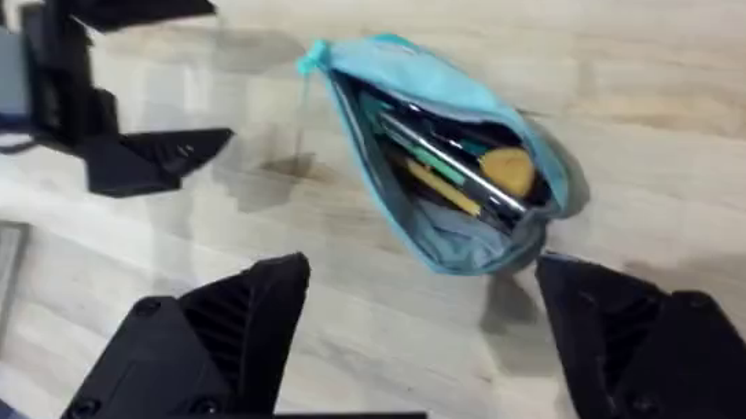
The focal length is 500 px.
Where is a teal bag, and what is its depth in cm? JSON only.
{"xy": [463, 249], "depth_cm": 34.8}
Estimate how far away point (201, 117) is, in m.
0.546
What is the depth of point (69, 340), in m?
0.600
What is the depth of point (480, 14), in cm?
42.2
